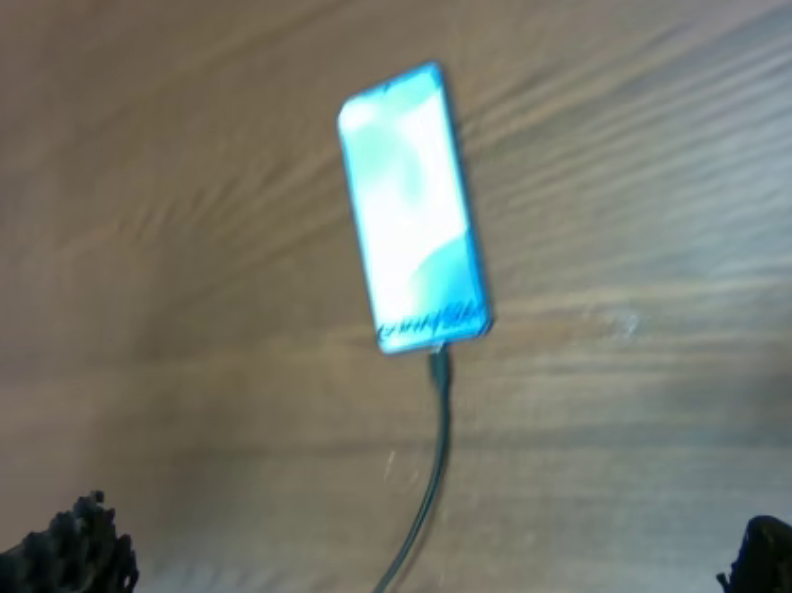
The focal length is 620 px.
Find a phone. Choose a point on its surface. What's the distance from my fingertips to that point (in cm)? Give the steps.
Where the fingertips would meet: at (441, 545), depth ≈ 9.5 cm
Phone: at (396, 121), depth ≈ 35.7 cm
Ahead = object depth − fingertip depth = 35.7 − 9.5 = 26.2 cm
Right of the fingertips ≈ -2.7 cm
Down from the fingertips ≈ -15.0 cm
Distance = √(ahead² + right² + down²) = √(26.2² + (-2.7)² + (-15.0)²) = 30.3 cm
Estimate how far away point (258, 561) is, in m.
0.448
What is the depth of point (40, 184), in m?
0.549
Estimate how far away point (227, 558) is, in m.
0.463
